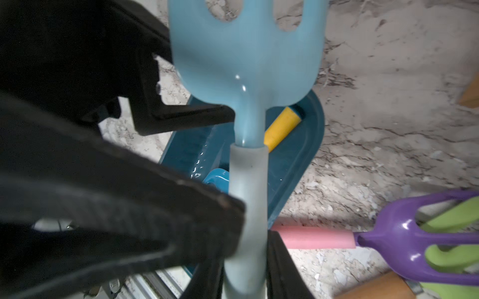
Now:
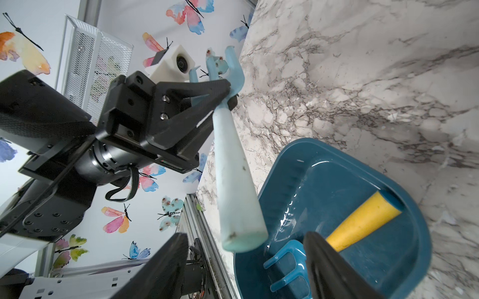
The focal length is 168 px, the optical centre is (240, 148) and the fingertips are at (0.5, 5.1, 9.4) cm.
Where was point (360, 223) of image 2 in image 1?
[273, 134]
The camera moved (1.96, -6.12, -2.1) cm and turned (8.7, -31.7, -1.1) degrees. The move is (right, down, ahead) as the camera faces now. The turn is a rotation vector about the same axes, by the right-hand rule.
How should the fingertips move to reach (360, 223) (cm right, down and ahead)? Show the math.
Match in image 1: (273, 134)
Lens distortion: small, but non-square pixels can throw off triangulation
Estimated depth ≈ 18.2 cm
Right of the camera ≈ 13.0 cm
Down from the camera ≈ 7.7 cm
From the fingertips = (right, down, depth) − fingertips = (13.0, 7.7, 18.2) − (0.5, 5.1, 9.4) = (12.5, 2.6, 8.8) cm
Between the fingers? no
